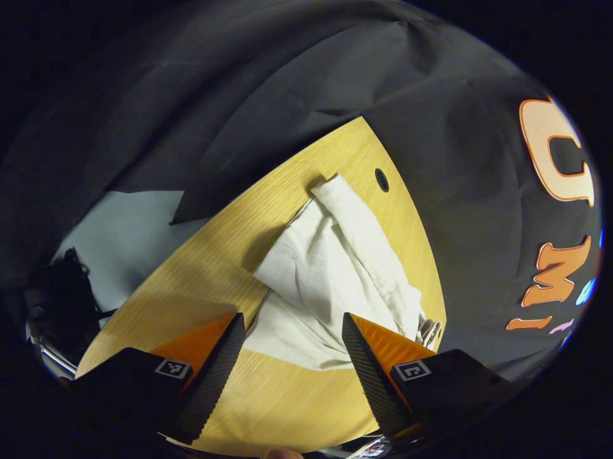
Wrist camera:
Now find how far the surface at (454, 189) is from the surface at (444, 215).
102 mm.
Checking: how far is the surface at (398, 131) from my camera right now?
413 mm.
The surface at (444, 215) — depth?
495 mm.
